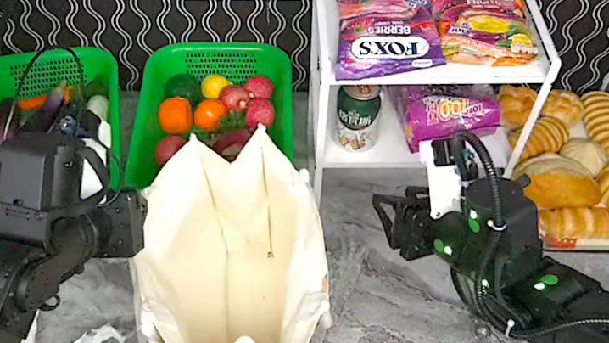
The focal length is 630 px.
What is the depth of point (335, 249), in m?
1.021
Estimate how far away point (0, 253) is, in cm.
46.2
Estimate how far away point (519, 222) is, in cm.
60.7
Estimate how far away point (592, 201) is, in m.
1.051
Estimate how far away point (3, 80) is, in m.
1.150
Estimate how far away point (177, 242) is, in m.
0.801
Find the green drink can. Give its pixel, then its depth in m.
(357, 108), 0.863 m
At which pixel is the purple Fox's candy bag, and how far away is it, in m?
(375, 32), 0.794 m
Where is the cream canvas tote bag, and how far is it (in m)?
(228, 263), 0.989 m
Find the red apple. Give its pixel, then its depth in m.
(259, 110), 1.126 m
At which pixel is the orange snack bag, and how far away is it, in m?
(491, 27), 0.796 m
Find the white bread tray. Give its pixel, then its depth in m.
(587, 180), 1.043 m
